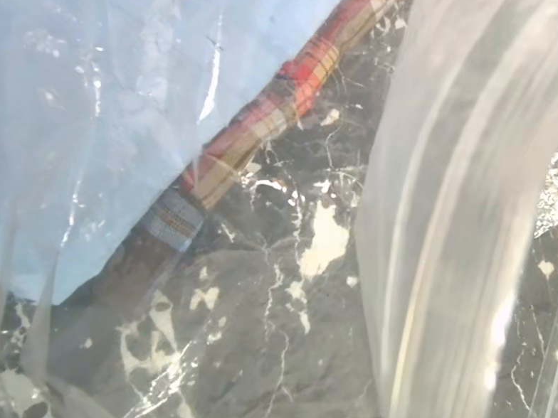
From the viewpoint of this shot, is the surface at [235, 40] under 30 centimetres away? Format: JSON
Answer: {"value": true}
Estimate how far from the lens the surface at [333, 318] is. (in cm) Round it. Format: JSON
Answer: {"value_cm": 26}
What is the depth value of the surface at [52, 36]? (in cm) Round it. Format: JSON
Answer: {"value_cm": 24}
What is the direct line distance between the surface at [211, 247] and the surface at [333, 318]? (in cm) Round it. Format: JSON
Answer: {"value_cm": 7}
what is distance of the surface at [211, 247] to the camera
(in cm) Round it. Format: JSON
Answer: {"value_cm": 27}
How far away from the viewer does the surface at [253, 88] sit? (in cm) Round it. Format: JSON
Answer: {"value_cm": 26}
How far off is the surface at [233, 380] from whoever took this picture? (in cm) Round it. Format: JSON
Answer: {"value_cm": 25}
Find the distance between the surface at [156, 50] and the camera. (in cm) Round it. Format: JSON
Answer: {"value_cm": 25}
